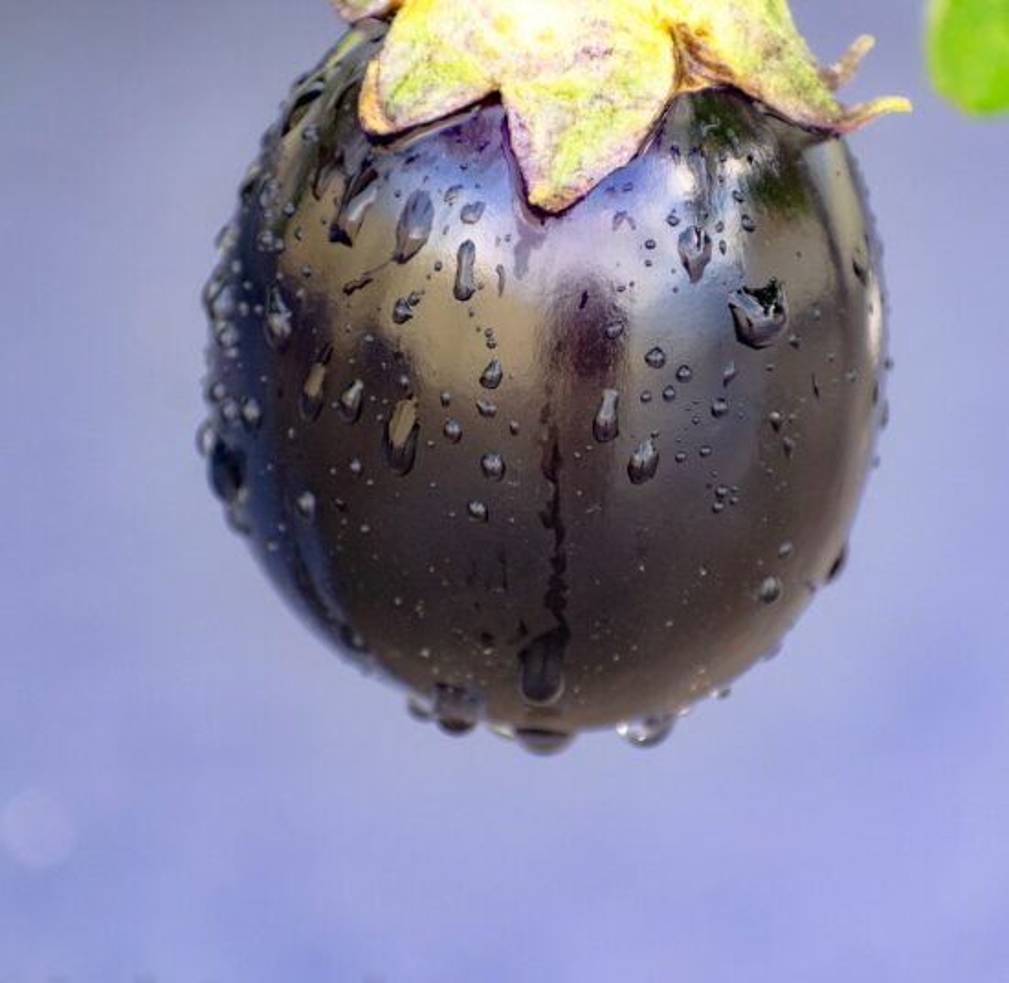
The z-distance from the camera to the eggplant is 31.1 centimeters.
From where the picture was taken, the small water bead @ x=402, y=437 is about 31.7 centimeters away.
Measured from the camera, the spot at pixel x=375, y=589 is 33.0 centimeters away.
The distance between the lens and the spot at pixel x=345, y=107 is 32.3 centimeters.
The camera is separated from the spot at pixel x=457, y=307 by 31.1 centimeters.
From where the picture was taken, the spot at pixel x=540, y=695 is about 33.6 centimeters away.
